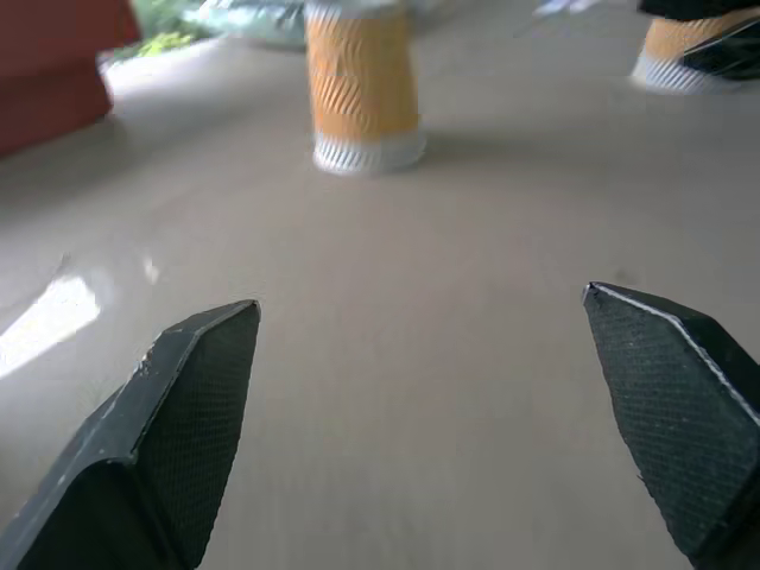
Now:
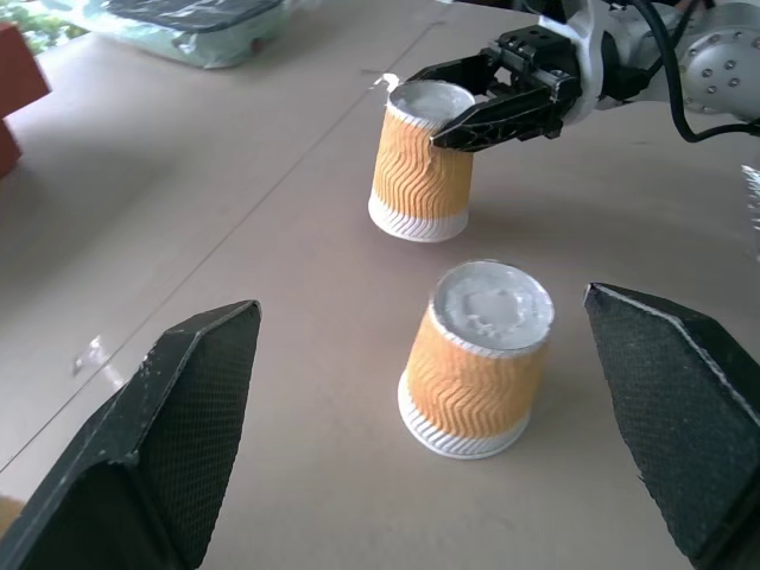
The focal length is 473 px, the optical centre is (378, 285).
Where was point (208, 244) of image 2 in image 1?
[254, 171]
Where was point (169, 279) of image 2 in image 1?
[199, 199]
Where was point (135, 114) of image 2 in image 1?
[229, 82]
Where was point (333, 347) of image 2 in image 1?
[364, 270]
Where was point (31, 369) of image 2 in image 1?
[24, 265]
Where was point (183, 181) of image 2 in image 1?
[251, 125]
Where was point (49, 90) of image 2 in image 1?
[143, 42]
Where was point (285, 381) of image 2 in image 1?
[290, 301]
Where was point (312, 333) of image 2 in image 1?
[343, 253]
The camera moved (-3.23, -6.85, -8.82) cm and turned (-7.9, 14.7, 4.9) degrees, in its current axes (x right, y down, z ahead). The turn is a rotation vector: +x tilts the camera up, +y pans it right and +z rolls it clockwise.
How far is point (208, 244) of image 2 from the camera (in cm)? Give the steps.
In image 1: (254, 171)
Lens distortion: small
Without the rotation = (254, 171) rotated by (7.9, -14.7, -4.9) degrees = (87, 100)
Disparity in y = 100 - 244 = -144 px
Pixels from centre = 100 - 285 = -185 px
Depth = (focal length * move down - pixels from centre * move ahead) / disparity = (473 * (-6.85) - (-185) * (-8.82)) / (-144) = (-3240.05 - 1631.7) / (-144) = -4871.75 / (-144) = 33.8 cm
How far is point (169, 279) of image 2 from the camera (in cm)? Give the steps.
In image 1: (199, 199)
Lens distortion: small
Without the rotation = (199, 199) rotated by (7.9, -14.7, -4.9) degrees = (19, 135)
Disparity in x = 19 - 169 = -150 px
Pixels from centre = 19 - 378 = -359 px
Depth = (focal length * move right - pixels from centre * move ahead) / disparity = (473 * (-3.23) - (-359) * (-8.82)) / (-150) = (-1527.79 - 3166.38) / (-150) = -4694.17 / (-150) = 31.3 cm
